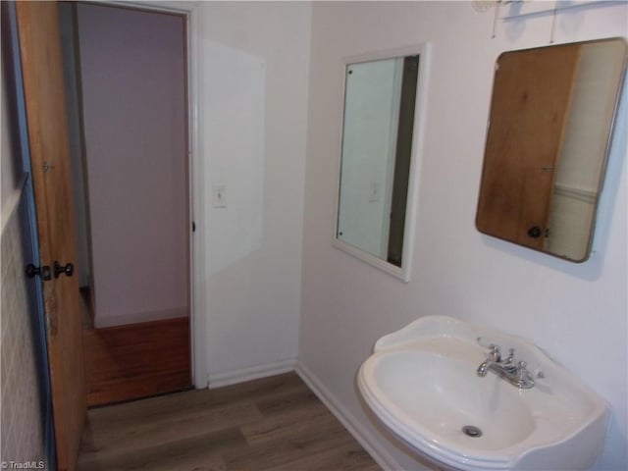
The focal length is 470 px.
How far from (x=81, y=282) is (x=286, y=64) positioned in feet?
9.13

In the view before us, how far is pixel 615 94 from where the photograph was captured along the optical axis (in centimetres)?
115

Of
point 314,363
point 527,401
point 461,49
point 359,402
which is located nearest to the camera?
point 527,401

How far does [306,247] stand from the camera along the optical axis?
2.76 m

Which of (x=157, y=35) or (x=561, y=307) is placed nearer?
(x=561, y=307)

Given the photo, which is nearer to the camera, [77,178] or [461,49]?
[461,49]

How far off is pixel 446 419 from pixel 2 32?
75.0 inches

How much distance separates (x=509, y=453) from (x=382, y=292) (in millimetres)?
1062

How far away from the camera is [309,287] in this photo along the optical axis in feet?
9.07

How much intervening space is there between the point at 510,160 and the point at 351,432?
5.24 ft

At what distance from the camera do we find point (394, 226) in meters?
2.04

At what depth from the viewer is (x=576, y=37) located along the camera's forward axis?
124cm

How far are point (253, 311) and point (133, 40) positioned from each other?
203 centimetres

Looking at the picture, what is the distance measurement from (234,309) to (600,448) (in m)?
1.91

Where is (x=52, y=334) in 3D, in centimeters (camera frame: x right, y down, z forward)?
(-90, 34, 161)

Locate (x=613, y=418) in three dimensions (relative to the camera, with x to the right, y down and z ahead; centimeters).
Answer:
(78, 48, 123)

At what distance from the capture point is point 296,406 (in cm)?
259

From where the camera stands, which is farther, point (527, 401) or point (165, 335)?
point (165, 335)

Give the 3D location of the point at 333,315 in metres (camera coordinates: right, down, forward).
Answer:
(0.10, 0.43, 2.52)

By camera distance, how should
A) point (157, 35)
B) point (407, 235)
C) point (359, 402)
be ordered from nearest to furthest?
point (407, 235) → point (359, 402) → point (157, 35)

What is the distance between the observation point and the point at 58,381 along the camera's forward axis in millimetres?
1643

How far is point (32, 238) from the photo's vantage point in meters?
1.77

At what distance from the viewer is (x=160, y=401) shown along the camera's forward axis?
2570 millimetres
